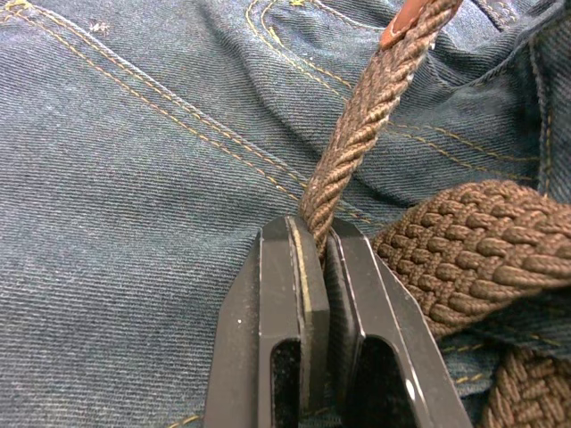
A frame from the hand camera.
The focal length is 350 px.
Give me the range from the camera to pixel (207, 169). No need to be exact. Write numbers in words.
eleven centimetres

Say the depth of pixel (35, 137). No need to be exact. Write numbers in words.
eleven centimetres

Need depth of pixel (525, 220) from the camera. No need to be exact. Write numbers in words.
seven centimetres

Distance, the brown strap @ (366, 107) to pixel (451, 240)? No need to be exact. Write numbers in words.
three centimetres

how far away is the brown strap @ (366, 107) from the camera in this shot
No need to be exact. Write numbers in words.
eight centimetres

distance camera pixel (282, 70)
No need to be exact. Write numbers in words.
thirteen centimetres

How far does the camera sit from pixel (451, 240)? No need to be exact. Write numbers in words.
eight centimetres

